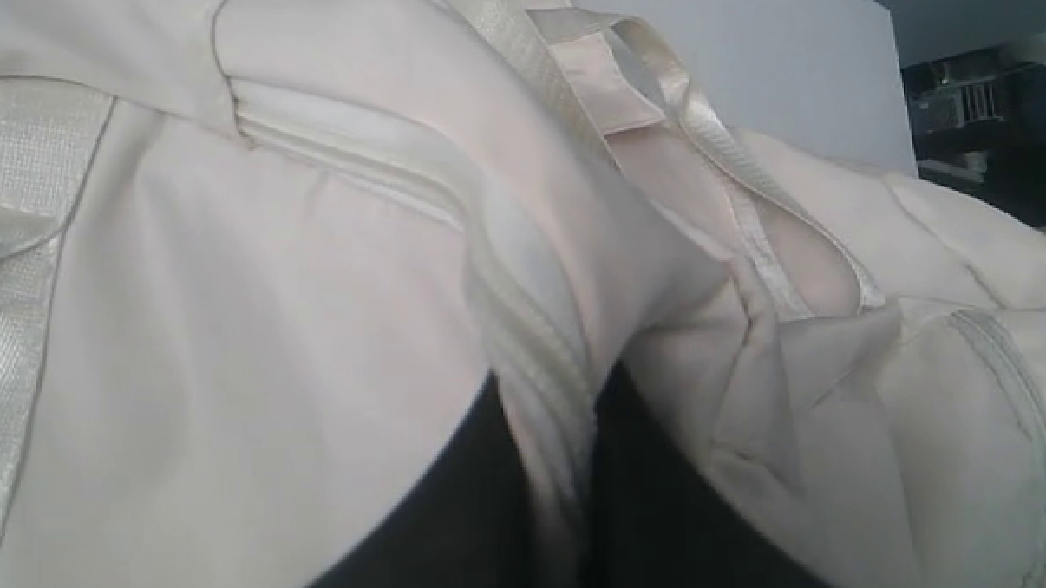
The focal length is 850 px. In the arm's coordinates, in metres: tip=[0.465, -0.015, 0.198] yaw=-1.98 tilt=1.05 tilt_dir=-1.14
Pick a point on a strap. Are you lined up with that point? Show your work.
Strap: at (47, 122)
Where the gripper would land, going straight down: (143, 445)
Gap right in the picture ≈ -0.028 m
Gap up in the picture ≈ 0.074 m
Picture right, in the arm's axes = (cos(yaw), sin(yaw)) = (cos(-1.98), sin(-1.98)) = (-0.398, -0.917)
Picture up, in the arm's axes = (-sin(yaw), cos(yaw)) = (0.917, -0.398)
Move = gap right × picture right + gap up × picture up = -0.028 × (-0.398, -0.917) + 0.074 × (0.917, -0.398) = (0.079, -0.004) m
Target = tip + move = (0.465, -0.015) + (0.079, -0.004) = (0.544, -0.019) m
Length of the move = √(0.079² + (-0.004)²) = 0.079 m
Lined up (within 0.02 m)? 0.079 ≥ 0.02, so no
